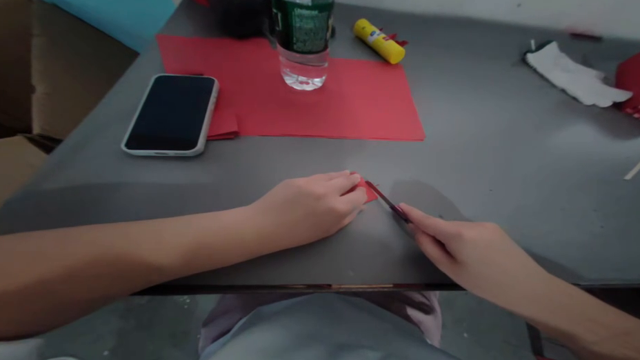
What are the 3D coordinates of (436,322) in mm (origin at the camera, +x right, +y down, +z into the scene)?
(230, 372, 380)

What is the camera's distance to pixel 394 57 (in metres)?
0.367

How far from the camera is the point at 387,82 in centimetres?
34.8

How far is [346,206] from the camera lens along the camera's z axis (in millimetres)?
178

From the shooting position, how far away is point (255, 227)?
0.538 feet

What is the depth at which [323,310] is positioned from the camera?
0.298 metres

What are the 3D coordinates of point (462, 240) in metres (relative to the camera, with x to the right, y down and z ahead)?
(0.107, 0.060, 0.149)

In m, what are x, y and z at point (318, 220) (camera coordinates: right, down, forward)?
(0.000, 0.043, 0.171)

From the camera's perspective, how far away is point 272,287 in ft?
0.655

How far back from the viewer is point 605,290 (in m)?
0.200

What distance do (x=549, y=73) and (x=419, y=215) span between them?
0.503m

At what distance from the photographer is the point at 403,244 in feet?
0.707

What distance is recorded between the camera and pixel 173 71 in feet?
1.046

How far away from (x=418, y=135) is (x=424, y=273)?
0.229m

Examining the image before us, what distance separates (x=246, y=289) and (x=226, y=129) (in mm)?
229
